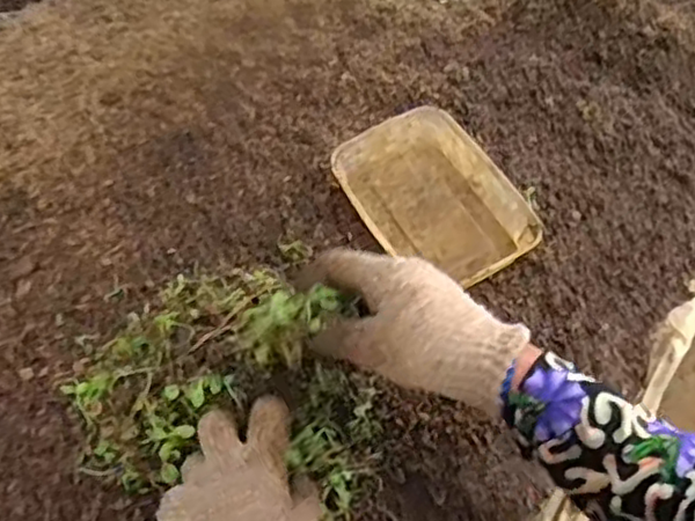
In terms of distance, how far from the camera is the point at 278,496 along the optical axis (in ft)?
1.47

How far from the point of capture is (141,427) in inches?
19.95

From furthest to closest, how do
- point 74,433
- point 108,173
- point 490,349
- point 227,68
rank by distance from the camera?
point 227,68
point 108,173
point 74,433
point 490,349

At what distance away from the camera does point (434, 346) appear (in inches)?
16.90

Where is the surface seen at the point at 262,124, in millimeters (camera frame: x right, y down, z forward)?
(-80, -129, 713)

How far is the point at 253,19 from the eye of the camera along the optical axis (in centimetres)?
85.3

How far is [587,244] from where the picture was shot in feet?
2.11

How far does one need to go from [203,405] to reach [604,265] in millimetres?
349

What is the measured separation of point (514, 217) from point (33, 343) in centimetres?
39.4

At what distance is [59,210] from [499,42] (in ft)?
1.66

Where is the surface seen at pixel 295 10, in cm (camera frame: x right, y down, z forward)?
(-5.8, -28.2, 85.1)

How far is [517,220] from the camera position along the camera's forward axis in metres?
0.62

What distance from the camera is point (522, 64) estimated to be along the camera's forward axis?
2.590 feet

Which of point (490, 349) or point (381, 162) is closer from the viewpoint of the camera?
point (490, 349)

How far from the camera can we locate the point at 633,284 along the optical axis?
0.62 m

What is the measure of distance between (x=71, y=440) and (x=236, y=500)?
153 mm

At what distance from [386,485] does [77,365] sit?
24.1 centimetres

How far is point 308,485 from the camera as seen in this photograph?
19.17 inches

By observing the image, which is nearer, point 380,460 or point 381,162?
point 380,460

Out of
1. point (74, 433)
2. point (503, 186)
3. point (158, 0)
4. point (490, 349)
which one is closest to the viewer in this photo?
point (490, 349)

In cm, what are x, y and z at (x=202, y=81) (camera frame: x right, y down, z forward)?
(-14.8, -18.2, 77.1)

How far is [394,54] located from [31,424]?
0.50 m

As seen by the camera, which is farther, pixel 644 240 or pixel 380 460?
pixel 644 240
